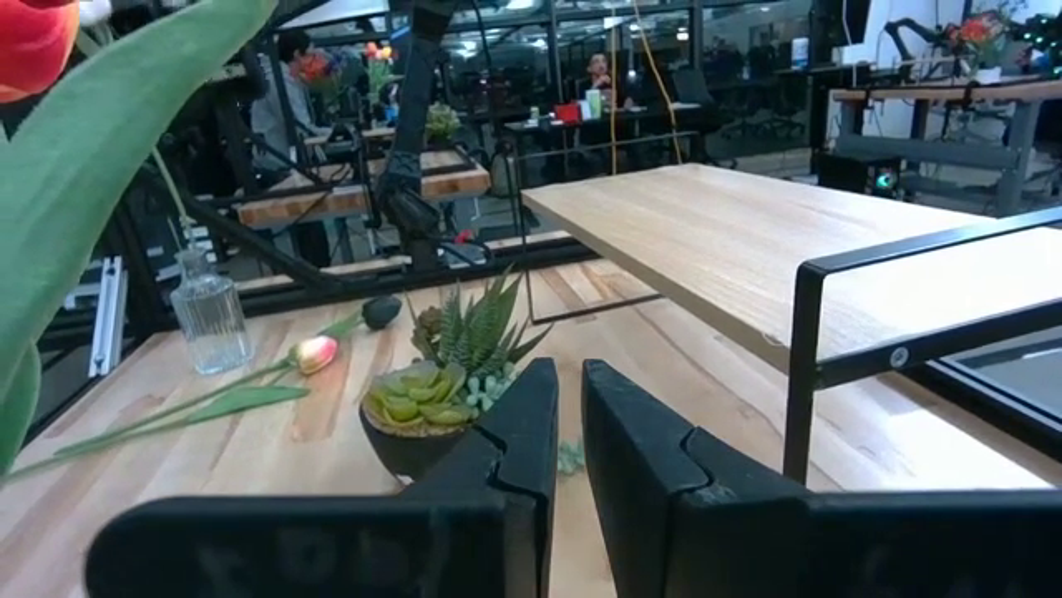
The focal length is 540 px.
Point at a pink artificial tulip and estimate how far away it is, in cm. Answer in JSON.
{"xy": [316, 351], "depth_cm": 54.7}
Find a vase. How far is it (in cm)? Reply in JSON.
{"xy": [204, 299], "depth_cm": 54.9}
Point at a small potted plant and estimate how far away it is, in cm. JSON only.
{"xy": [425, 399], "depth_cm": 33.3}
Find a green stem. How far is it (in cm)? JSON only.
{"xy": [282, 364], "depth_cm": 56.6}
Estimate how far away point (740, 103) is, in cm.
378.2
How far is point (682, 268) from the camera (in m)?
0.283
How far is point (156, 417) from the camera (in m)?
0.490
